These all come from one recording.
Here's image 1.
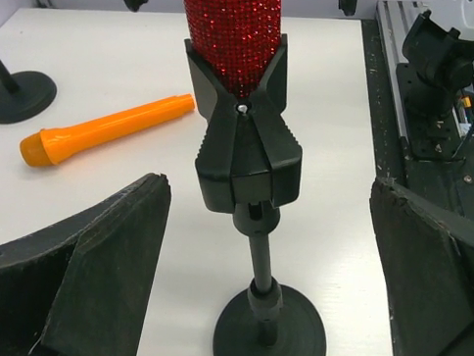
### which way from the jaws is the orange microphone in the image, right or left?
left

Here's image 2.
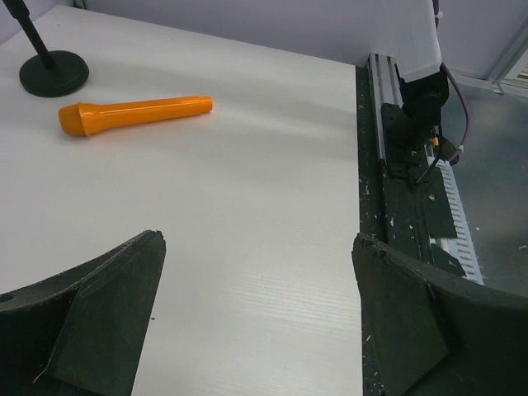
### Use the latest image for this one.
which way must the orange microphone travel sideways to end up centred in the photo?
right

